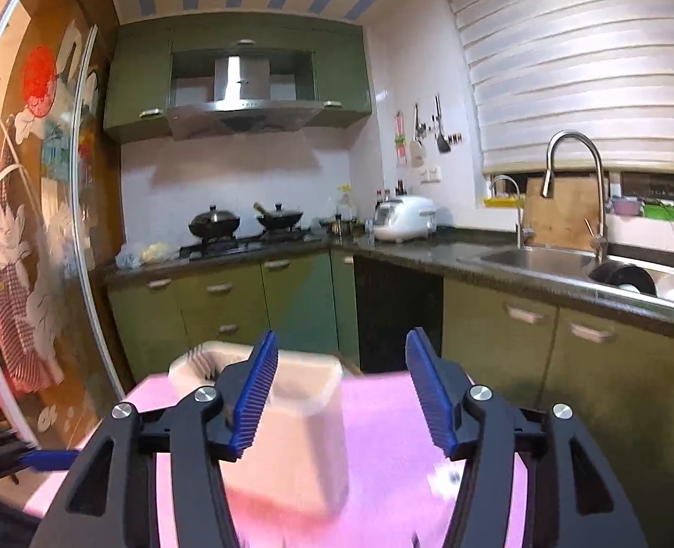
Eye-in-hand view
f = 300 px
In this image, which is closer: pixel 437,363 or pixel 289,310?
It looks like pixel 437,363 is nearer.
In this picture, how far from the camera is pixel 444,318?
I'd say 91 centimetres.
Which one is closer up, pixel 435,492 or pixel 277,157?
Going with pixel 435,492.
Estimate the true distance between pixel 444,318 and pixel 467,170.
My estimate is 87 centimetres.
